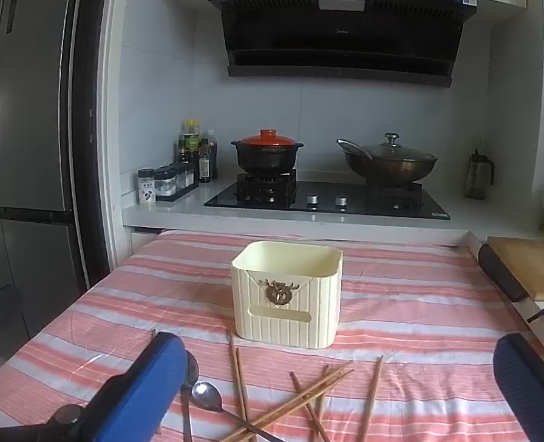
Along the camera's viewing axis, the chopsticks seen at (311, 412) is 16.5 inches out.
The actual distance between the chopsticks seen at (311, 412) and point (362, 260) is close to 20.3 inches.
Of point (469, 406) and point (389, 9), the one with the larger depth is point (389, 9).
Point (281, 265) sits 25.8 inches from the camera.
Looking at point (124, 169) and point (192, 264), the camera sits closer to point (192, 264).
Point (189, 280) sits 30.8 inches from the camera.
